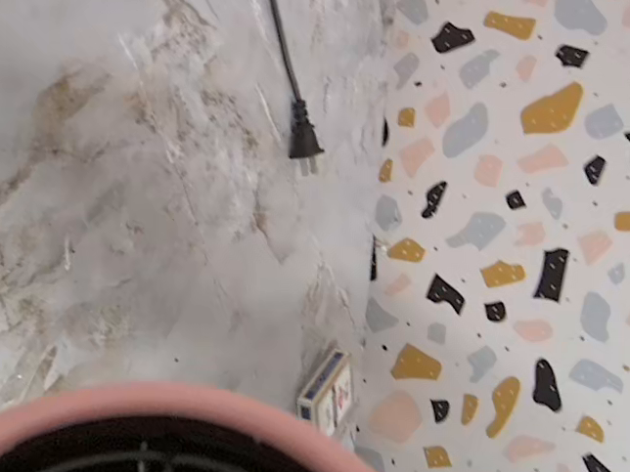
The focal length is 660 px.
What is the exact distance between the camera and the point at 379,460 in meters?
0.847

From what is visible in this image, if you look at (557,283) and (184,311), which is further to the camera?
(557,283)

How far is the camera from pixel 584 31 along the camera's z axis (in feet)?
2.494

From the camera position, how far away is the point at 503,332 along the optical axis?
797 mm

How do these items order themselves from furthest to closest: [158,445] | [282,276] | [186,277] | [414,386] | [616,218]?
[414,386] > [616,218] > [282,276] > [186,277] > [158,445]

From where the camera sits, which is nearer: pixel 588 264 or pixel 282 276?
pixel 282 276

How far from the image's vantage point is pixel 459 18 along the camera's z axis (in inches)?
31.44

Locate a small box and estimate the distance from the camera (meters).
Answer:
(322, 389), 0.641 meters

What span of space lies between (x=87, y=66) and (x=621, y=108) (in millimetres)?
590

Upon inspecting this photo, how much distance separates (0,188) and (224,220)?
0.678ft

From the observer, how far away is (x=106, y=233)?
35.5 centimetres

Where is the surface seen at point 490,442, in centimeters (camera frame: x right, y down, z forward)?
(17.7, 21.1, 80.4)

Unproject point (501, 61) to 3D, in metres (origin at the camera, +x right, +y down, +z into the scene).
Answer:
(0.187, -0.179, 0.787)

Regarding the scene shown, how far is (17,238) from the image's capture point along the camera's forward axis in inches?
11.64

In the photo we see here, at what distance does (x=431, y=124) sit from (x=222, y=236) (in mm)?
405

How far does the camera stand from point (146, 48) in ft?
1.228

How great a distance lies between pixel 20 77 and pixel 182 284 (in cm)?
18.3

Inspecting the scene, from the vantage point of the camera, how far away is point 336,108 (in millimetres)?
642
